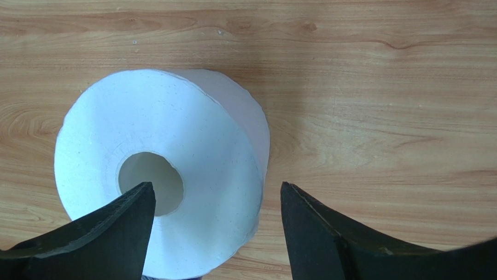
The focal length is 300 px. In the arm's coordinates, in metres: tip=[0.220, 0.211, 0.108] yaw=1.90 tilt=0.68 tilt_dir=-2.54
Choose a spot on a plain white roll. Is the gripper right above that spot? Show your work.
Plain white roll: pixel (134, 137)
Going straight down, the gripper lands at: (216, 190)
Gap right in the image ≈ -0.038 m
Gap up in the image ≈ 0.027 m
Image right, in the arm's axes = (cos(yaw), sin(yaw)) = (cos(1.90), sin(1.90)) = (-0.323, 0.946)
Image up, in the arm's axes = (-sin(yaw), cos(yaw)) = (-0.946, -0.323)
Move = gap right × image right + gap up × image up = -0.038 × (-0.323, 0.946) + 0.027 × (-0.946, -0.323) = (-0.013, -0.045) m
Goal = tip + move = (0.220, 0.211) + (-0.013, -0.045) = (0.207, 0.166) m
Length of the move = √((-0.013)² + (-0.045)²) = 0.047 m
Lined up (within 0.02 m)? 0.047 ≥ 0.02, so no
